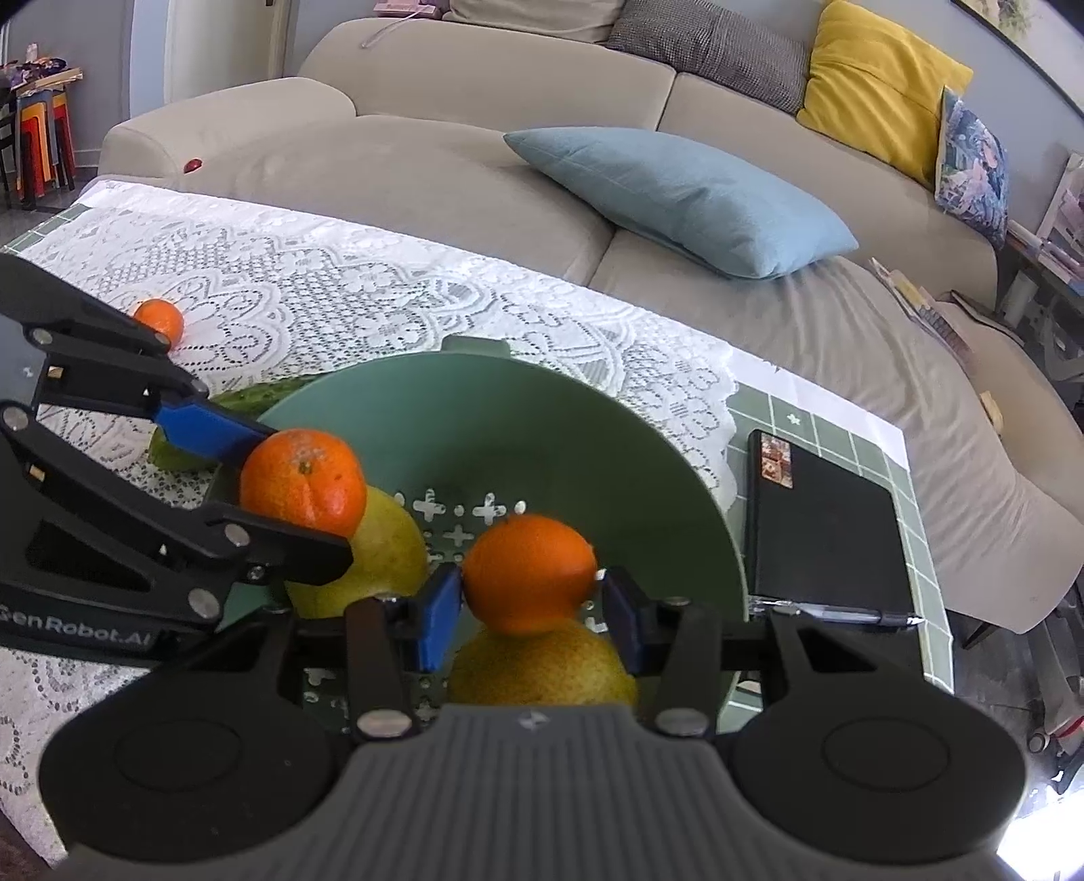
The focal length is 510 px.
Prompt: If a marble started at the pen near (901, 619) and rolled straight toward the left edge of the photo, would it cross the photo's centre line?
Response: yes

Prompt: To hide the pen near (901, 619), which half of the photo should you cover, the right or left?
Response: right

